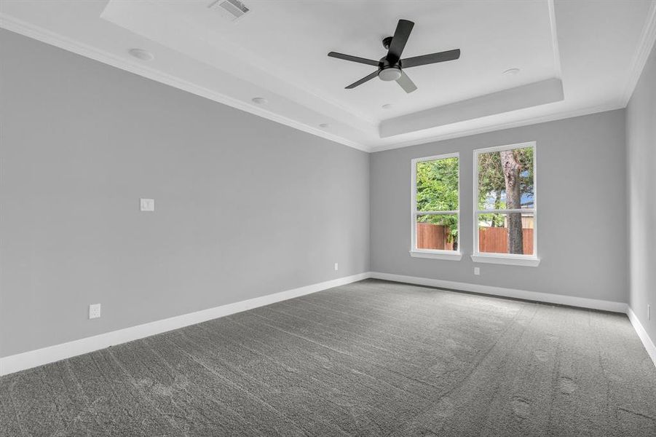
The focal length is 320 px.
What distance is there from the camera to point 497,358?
2.68 m

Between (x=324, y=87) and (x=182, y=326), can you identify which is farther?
(x=324, y=87)

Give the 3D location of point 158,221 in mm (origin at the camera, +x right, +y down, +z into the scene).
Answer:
(-1737, 34, 3279)

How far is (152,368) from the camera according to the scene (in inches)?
97.4

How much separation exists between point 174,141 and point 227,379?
2469 mm

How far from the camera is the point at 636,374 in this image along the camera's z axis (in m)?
2.37

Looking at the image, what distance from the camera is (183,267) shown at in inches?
137

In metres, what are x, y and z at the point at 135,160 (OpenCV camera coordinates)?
(-1.88, -0.57, 3.13)

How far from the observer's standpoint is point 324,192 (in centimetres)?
540

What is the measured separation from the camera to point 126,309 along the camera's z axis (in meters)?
3.01

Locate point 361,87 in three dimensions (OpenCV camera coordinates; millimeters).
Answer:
(429, -1683, 4102)

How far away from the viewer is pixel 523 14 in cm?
269

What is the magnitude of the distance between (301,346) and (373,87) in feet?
10.5

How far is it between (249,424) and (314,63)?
3.33 metres

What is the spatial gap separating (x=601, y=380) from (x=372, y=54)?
3.41 m

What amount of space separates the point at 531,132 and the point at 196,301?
5071 mm

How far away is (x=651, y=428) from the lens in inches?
69.6

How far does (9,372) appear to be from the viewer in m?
2.38

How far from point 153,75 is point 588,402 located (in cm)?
447

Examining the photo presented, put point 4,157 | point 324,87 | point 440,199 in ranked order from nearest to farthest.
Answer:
point 4,157 < point 324,87 < point 440,199

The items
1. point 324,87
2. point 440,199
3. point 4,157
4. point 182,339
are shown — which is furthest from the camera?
point 440,199

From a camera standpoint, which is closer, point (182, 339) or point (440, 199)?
point (182, 339)

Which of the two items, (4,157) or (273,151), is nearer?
(4,157)
